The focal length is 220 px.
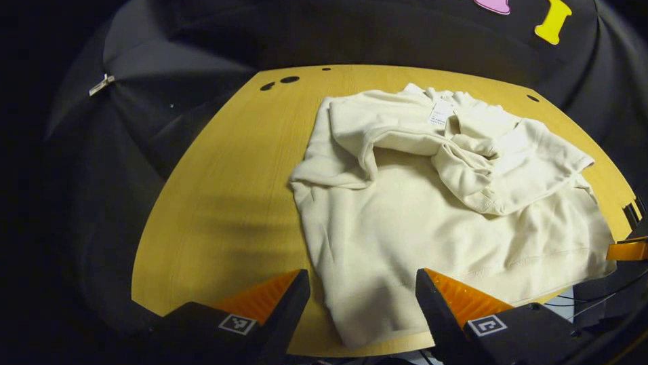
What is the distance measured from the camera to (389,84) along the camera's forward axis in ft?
1.565

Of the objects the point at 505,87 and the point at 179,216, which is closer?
the point at 179,216

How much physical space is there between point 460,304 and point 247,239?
206 millimetres

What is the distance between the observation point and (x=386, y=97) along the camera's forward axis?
390 millimetres

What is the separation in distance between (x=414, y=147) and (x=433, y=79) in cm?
46.4

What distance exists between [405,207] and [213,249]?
0.718ft

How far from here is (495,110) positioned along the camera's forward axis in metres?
0.341

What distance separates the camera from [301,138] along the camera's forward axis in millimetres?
333

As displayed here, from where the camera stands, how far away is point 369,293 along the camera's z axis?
15.8cm

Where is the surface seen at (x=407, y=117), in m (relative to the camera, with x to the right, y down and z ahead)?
(0.144, -0.133, 0.349)

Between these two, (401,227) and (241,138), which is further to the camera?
(241,138)

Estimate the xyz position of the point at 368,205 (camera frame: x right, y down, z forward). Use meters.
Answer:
(0.046, 0.028, 0.224)

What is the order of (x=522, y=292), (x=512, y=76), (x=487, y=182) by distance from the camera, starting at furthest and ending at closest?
1. (x=512, y=76)
2. (x=487, y=182)
3. (x=522, y=292)

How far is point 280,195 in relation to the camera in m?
0.256

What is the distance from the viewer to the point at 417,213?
0.208 meters

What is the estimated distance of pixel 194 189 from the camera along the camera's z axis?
0.923 feet

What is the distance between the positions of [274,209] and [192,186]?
156mm

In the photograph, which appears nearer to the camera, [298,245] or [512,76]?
[298,245]

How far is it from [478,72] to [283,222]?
0.808m

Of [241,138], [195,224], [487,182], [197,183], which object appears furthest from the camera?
[241,138]

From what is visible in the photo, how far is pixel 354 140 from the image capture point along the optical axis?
0.799 ft

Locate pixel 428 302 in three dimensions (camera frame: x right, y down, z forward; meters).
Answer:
(0.056, 0.080, 0.097)

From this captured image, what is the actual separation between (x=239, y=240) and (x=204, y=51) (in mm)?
639
